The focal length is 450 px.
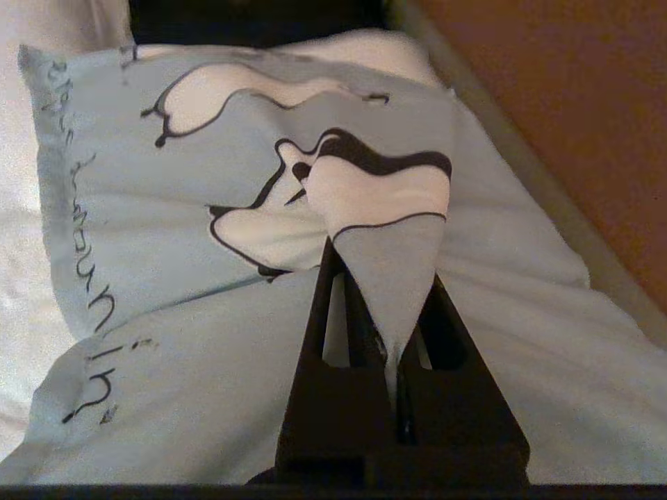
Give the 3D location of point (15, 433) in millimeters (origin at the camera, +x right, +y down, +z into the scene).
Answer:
(-337, 195, 479)

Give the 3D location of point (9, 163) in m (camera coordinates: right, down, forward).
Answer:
(-0.415, -0.111, 0.581)

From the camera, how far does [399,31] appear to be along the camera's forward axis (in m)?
0.817

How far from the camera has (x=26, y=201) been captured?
0.601 metres

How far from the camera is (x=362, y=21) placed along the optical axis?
2.671 feet

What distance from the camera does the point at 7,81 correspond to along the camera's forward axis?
1.942 feet

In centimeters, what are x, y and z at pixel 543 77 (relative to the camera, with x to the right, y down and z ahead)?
(26.2, -21.6, 55.7)

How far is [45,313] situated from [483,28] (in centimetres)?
69.0

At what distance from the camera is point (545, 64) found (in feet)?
1.802

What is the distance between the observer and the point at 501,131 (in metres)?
0.650

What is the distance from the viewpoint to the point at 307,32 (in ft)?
2.522

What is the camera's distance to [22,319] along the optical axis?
550 millimetres

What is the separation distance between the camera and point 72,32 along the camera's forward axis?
2.264ft
